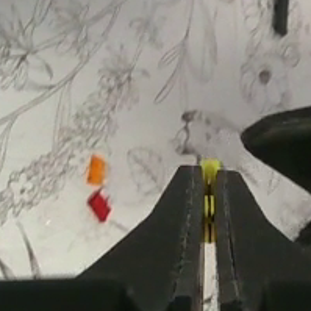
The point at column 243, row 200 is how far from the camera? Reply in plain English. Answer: It's 0.119 metres away.
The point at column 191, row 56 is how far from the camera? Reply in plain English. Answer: It's 0.519 metres away.
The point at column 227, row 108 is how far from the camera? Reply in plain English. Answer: It's 0.559 metres away.
